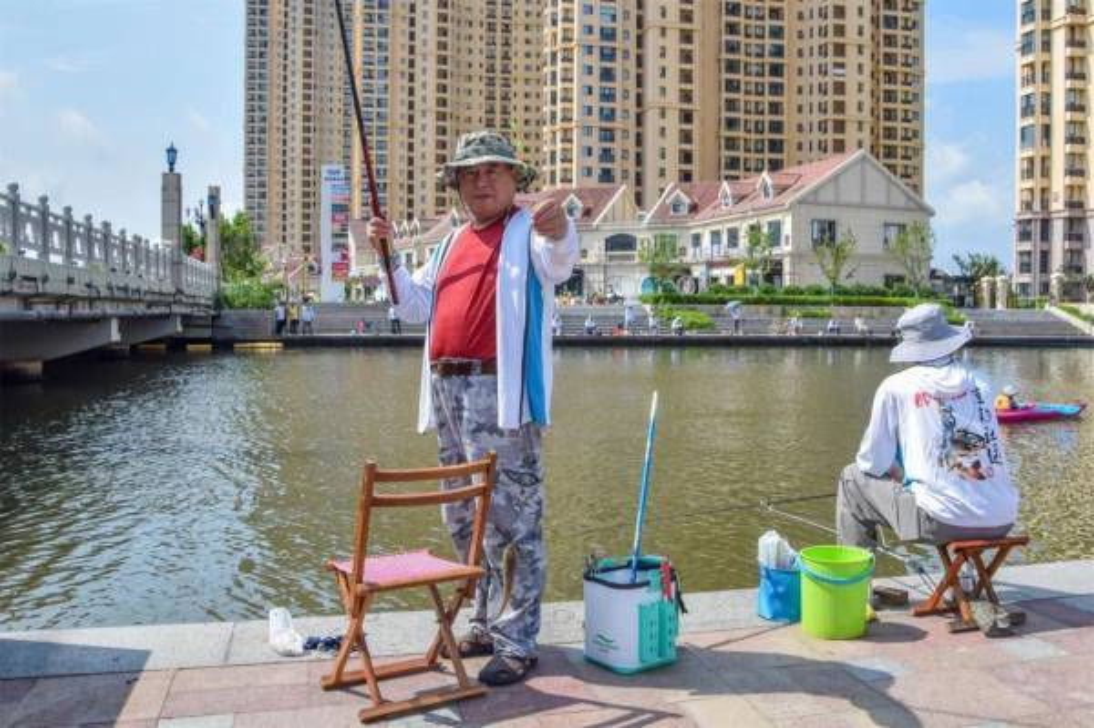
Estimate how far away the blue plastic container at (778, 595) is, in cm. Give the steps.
Edge pixels: (778, 568), (778, 623)
Real size ~ 28.7 cm
Apparent size = 623 - 568 = 55 px
Focal length ~ 1070 px
Depth = focal length * real size / apparent size = 1070 * 28.7 / 55 = 558.3 cm
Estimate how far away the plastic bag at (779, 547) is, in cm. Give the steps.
Edge pixels: (757, 552), (797, 553)
Real size ~ 21.1 cm
Apparent size = sqrt((797 - 757)**2 + (553 - 552)**2) = 40 px
Depth = focal length * real size / apparent size = 1070 * 21.1 / 40 = 564.4 cm
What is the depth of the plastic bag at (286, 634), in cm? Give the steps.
Edge pixels: (284, 607), (284, 656)
Real size ~ 22.9 cm
Apparent size = 656 - 607 = 49 px
Depth = focal length * real size / apparent size = 1070 * 22.9 / 49 = 500.1 cm
